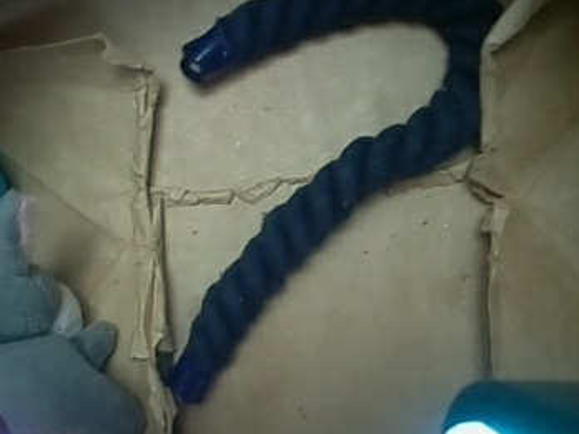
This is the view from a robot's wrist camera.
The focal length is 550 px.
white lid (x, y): Not in view
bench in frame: No
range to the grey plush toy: 14.4 cm
